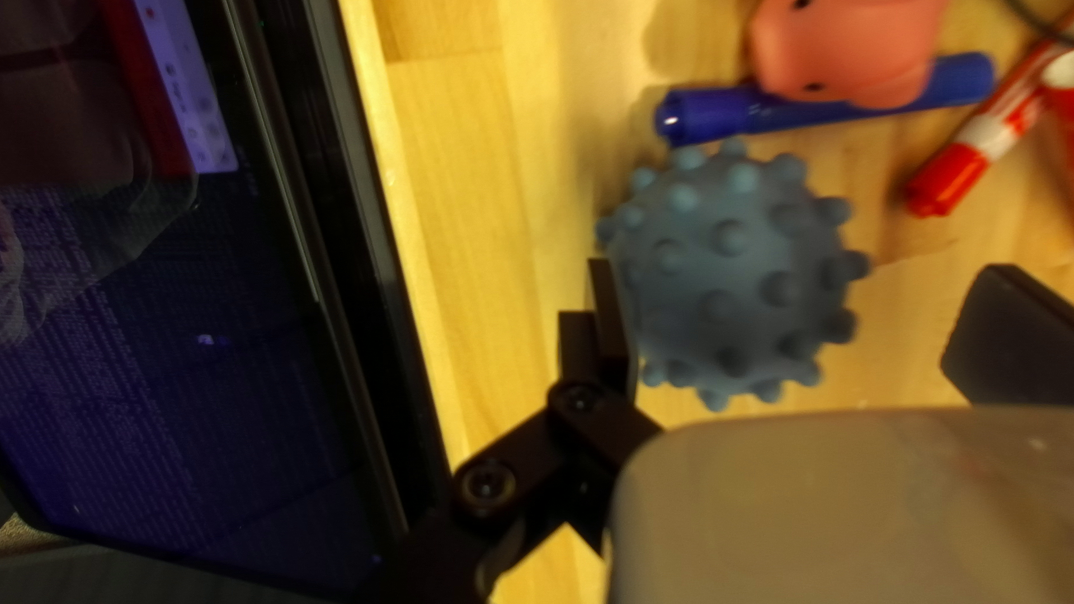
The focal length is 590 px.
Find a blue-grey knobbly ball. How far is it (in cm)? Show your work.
Position in the image: (733, 274)
Edge pixels: (705, 155), (777, 399)
Apparent size = √((777 - 705)² + (399 - 155)²) = 254 px
True size ≈ 6.8 cm
Depth = focal length · true size / apparent size = 590 · 6.8 / 254 = 15.8 cm
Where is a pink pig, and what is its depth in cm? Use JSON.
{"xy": [845, 50], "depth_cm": 14.4}
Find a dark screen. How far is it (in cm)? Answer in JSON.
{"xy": [168, 325], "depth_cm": 19.1}
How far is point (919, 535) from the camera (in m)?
0.063
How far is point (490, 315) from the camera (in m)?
0.207
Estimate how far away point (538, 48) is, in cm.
17.8
